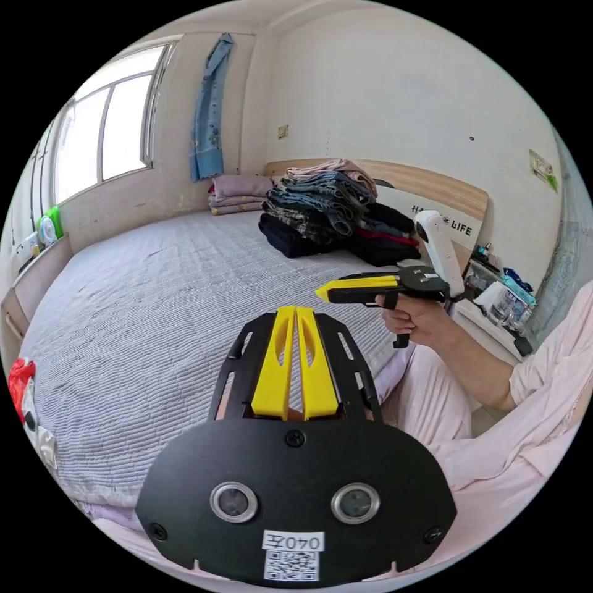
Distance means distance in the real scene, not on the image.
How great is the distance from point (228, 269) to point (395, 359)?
2.250ft

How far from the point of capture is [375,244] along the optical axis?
77.7 cm

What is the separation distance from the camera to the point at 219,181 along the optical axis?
60.25 inches

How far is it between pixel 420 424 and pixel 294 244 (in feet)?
2.616

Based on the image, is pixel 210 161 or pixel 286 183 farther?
pixel 210 161

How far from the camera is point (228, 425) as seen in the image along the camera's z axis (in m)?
0.047

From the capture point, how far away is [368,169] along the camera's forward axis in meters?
1.054

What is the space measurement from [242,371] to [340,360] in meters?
0.047

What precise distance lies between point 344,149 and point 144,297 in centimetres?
172.7

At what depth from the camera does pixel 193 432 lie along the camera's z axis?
0.043m

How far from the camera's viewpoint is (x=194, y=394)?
281 mm

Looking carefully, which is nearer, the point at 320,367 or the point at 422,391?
the point at 320,367

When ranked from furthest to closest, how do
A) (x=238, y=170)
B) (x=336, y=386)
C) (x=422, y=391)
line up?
(x=238, y=170) → (x=422, y=391) → (x=336, y=386)

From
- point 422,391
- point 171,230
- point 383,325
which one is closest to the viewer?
point 422,391

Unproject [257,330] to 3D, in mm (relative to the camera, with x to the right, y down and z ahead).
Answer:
(-24, 17, 98)

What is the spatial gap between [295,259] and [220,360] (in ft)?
1.896

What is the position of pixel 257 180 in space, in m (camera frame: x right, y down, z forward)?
(-0.499, -1.417, 1.723)

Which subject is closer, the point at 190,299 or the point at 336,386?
the point at 336,386

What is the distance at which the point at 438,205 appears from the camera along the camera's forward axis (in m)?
0.771

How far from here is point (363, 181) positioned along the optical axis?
0.631 metres

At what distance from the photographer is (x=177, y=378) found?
0.977ft

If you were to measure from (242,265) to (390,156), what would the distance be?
128.0 cm

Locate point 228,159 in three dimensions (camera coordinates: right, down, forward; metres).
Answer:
(-0.889, -1.754, 1.609)
